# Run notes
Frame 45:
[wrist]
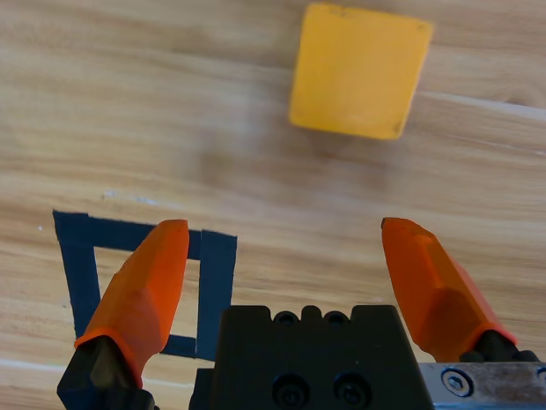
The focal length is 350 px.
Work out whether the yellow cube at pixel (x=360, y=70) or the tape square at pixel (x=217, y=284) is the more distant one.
For the yellow cube at pixel (x=360, y=70) versus the tape square at pixel (x=217, y=284), the deeper object is the tape square.
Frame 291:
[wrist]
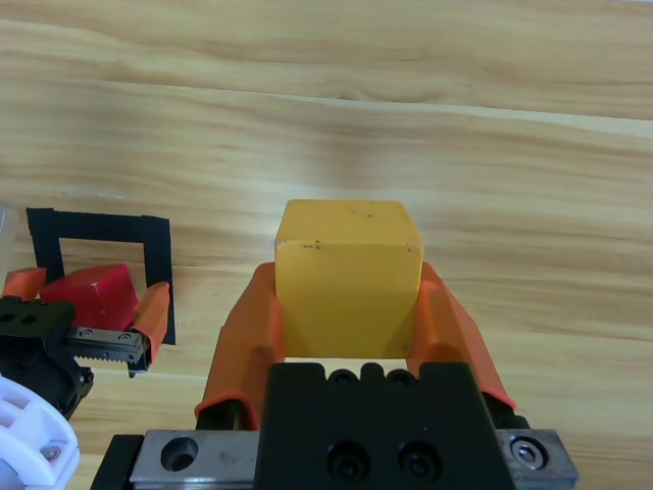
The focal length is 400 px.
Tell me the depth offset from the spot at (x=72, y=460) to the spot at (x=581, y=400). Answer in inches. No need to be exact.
The spot at (x=581, y=400) is farther from the camera than the spot at (x=72, y=460) by 6 inches.
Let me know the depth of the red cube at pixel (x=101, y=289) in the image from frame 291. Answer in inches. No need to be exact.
Relative to the camera, the red cube at pixel (x=101, y=289) in the image from frame 291 sits at a depth of 10 inches.
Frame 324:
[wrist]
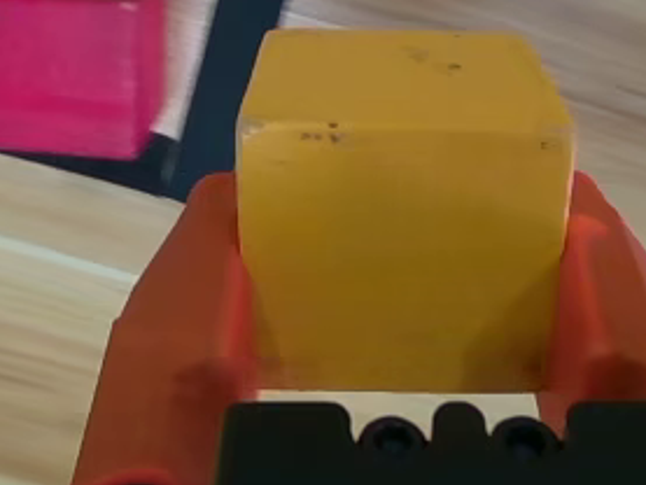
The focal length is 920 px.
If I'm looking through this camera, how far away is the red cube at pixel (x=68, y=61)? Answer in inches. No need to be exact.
Relative to the camera, the red cube at pixel (x=68, y=61) sits at a depth of 9 inches.
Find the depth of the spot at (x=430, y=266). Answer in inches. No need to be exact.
The spot at (x=430, y=266) lies at roughly 5 inches from the camera.
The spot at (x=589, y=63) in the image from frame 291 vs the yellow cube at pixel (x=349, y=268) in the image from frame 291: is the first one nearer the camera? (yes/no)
No
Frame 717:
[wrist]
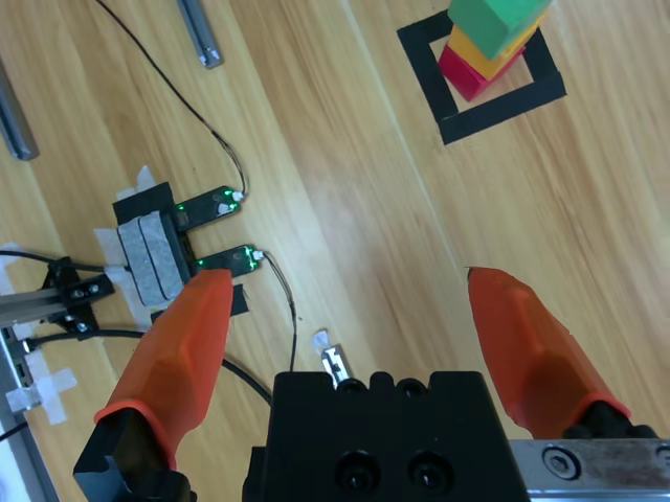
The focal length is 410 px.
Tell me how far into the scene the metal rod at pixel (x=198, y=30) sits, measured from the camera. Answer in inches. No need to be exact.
By my estimate, the metal rod at pixel (x=198, y=30) is 13 inches from the camera.
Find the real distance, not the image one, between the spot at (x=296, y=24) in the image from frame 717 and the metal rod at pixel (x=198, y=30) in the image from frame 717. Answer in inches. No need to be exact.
The Euclidean distance from the spot at (x=296, y=24) in the image from frame 717 to the metal rod at pixel (x=198, y=30) in the image from frame 717 measures 3 inches.
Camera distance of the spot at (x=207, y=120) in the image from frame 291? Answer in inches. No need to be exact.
The spot at (x=207, y=120) in the image from frame 291 sits 10 inches from the camera.
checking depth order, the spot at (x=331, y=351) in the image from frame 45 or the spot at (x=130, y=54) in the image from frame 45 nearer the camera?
Checking the spot at (x=331, y=351) in the image from frame 45 against the spot at (x=130, y=54) in the image from frame 45, the one with less depth is the spot at (x=331, y=351) in the image from frame 45.
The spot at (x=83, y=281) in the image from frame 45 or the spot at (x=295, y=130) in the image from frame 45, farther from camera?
Between the spot at (x=83, y=281) in the image from frame 45 and the spot at (x=295, y=130) in the image from frame 45, the one lying at greater depth is the spot at (x=83, y=281) in the image from frame 45.
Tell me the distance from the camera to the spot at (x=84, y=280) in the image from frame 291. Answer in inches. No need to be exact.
The estimated depth of the spot at (x=84, y=280) in the image from frame 291 from the camera is 11 inches.
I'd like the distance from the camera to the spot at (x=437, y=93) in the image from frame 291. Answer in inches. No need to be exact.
The spot at (x=437, y=93) in the image from frame 291 sits 10 inches from the camera.
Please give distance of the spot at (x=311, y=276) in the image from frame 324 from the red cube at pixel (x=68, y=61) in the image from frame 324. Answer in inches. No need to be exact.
The actual distance between the spot at (x=311, y=276) in the image from frame 324 and the red cube at pixel (x=68, y=61) in the image from frame 324 is close to 5 inches.
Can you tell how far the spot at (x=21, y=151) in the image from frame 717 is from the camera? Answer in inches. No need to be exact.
The estimated depth of the spot at (x=21, y=151) in the image from frame 717 from the camera is 14 inches.
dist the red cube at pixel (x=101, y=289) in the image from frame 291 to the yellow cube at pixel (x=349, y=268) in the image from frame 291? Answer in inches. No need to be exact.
From the red cube at pixel (x=101, y=289) in the image from frame 291 to the yellow cube at pixel (x=349, y=268) in the image from frame 291 it is 8 inches.
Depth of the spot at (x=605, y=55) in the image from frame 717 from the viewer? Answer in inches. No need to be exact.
The distance between the lens and the spot at (x=605, y=55) in the image from frame 717 is 13 inches.
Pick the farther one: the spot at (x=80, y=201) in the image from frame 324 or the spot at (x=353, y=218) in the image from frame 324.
Of the spot at (x=80, y=201) in the image from frame 324 and the spot at (x=353, y=218) in the image from frame 324, the one sitting further away is the spot at (x=80, y=201) in the image from frame 324.
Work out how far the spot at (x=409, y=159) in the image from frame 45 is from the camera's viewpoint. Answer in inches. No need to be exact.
The range from the camera to the spot at (x=409, y=159) in the image from frame 45 is 7 inches.
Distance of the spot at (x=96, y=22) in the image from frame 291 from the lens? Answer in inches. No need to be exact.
The spot at (x=96, y=22) in the image from frame 291 sits 10 inches from the camera.
